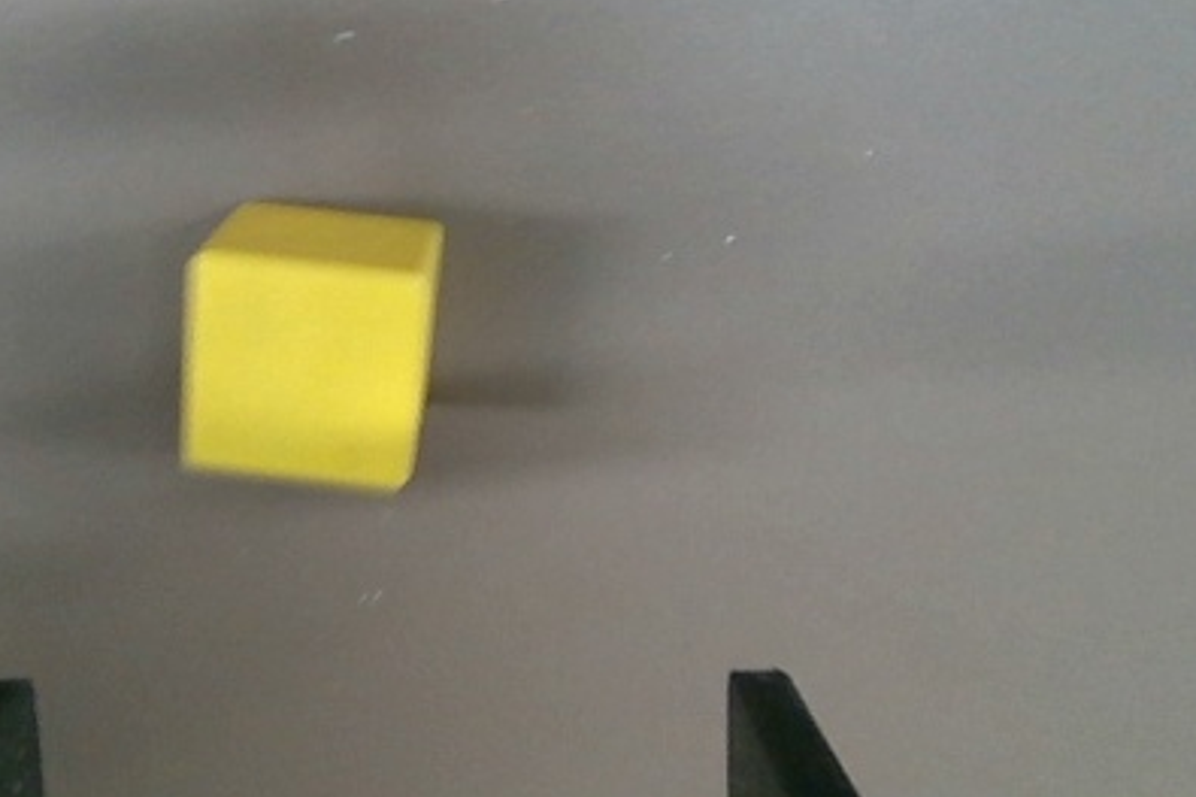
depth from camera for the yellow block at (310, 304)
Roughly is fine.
26 centimetres
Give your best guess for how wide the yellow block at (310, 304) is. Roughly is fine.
5 centimetres
